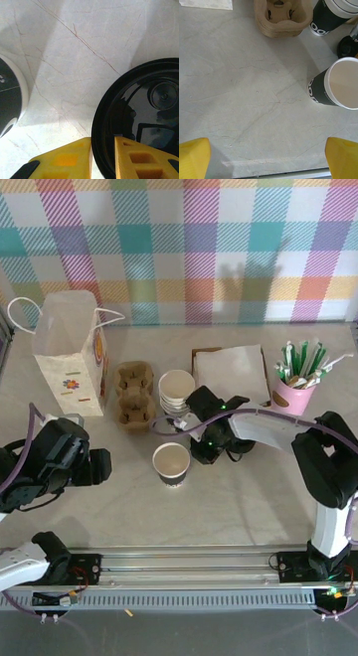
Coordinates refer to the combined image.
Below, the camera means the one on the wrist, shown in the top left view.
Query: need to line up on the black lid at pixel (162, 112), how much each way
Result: Right by 4.0 cm and up by 1.5 cm
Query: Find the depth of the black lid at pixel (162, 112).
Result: 9.9 cm
